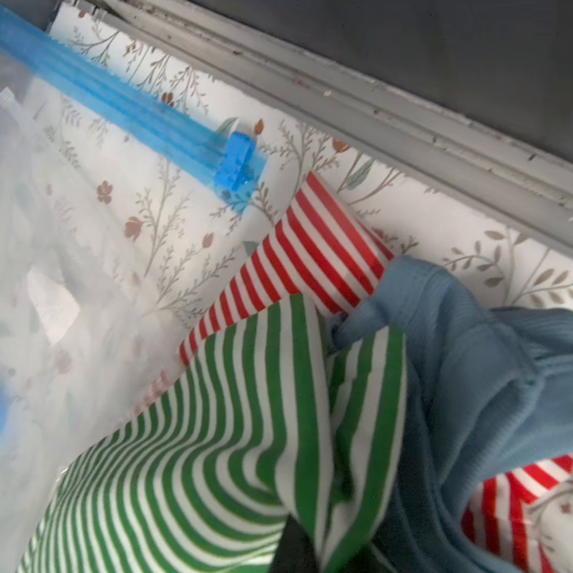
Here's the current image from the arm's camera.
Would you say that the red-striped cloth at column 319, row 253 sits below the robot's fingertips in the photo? no
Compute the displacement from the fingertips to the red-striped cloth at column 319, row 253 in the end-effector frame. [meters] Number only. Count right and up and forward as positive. -0.01, 0.02, 0.11
